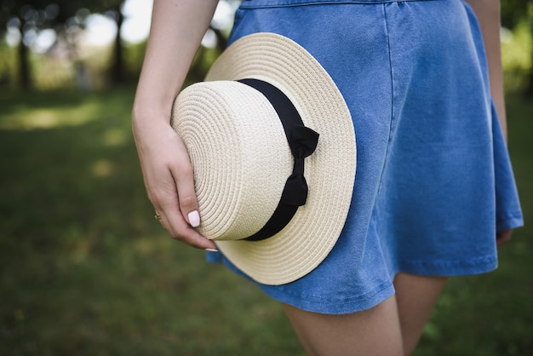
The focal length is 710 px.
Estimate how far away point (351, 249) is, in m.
0.85
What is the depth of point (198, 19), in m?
0.88
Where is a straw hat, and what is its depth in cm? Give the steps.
Pixel: (267, 157)
Endpoints: (252, 35), (286, 282)
Span in the image = sqrt((286 - 252)^2 + (282 - 35)^2) = 249 px
True span ≈ 30.0 cm
Depth = focal length * true span / span in the image = 710 * 30.0 / 249 = 85.5 cm
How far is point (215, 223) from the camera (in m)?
0.86
